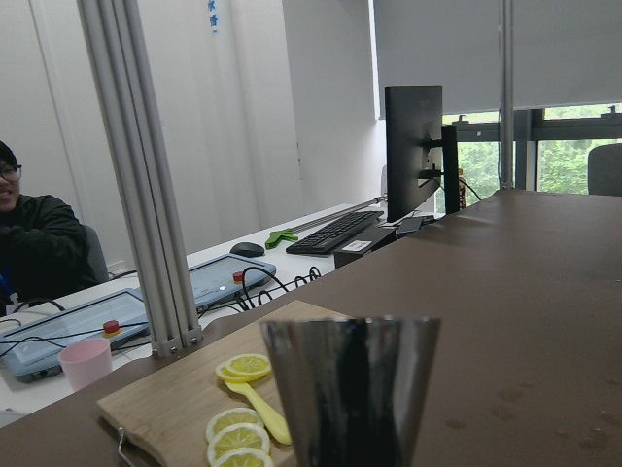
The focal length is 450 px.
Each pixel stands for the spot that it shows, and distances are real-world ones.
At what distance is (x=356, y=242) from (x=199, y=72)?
2008mm

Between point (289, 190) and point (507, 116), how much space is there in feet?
4.82

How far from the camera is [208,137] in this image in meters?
2.87

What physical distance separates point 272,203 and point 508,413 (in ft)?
7.81

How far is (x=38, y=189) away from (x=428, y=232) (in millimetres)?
2008

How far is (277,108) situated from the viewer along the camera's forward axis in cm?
254.9

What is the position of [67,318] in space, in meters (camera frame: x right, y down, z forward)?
(-0.525, 0.177, 0.971)

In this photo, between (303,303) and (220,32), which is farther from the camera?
(220,32)

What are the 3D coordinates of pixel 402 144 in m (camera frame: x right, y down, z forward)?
(0.220, -0.221, 1.093)

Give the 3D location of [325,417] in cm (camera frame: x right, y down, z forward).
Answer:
(0.3, 4.6, 11.4)

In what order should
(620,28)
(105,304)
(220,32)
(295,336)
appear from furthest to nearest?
(220,32)
(620,28)
(105,304)
(295,336)

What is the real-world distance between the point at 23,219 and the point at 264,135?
1524 mm

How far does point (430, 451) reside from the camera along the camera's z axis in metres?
0.42

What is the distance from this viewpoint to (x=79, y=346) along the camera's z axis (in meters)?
0.74

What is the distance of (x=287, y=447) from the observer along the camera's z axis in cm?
41.6

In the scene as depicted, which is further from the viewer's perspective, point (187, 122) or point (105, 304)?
point (187, 122)

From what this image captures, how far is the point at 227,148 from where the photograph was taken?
2802 mm

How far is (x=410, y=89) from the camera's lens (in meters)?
1.13

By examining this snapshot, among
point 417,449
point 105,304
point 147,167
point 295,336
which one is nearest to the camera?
point 295,336

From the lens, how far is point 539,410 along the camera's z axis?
1.503ft

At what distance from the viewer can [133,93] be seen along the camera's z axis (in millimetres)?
543

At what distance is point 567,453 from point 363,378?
0.39 meters
